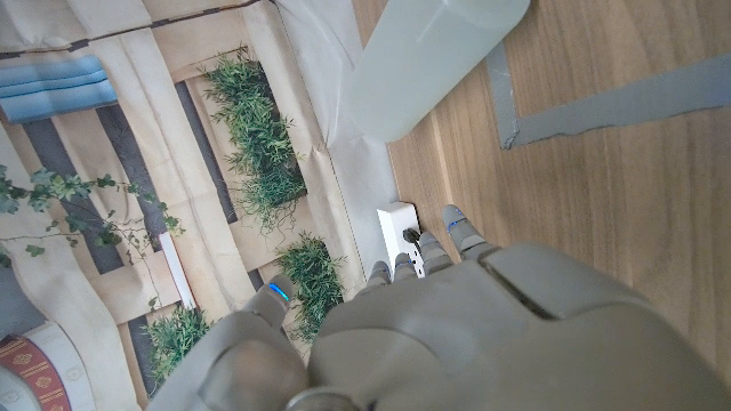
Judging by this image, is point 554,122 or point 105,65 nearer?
point 554,122

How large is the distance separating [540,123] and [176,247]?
0.475m

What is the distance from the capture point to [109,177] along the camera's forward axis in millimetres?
370

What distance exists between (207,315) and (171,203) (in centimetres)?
16.9

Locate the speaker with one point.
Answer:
[434, 51]

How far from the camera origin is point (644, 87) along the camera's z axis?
0.120 m

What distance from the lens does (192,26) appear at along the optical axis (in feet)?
1.237

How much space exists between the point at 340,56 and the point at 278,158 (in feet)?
0.622

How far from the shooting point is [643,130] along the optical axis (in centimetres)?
12.5

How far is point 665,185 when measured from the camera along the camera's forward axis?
12.3 cm

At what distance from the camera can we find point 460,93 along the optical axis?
0.238 meters

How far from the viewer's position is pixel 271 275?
0.422 meters

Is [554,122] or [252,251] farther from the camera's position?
[252,251]

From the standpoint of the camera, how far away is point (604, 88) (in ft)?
0.442

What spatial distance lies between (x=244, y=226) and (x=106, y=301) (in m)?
0.217

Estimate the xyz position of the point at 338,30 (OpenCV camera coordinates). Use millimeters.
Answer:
(-47, -288, 421)

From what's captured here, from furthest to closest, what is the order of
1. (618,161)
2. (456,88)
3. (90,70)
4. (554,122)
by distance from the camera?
(90,70) → (456,88) → (554,122) → (618,161)

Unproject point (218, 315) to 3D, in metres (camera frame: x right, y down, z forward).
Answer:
(-0.235, 0.142, 0.403)
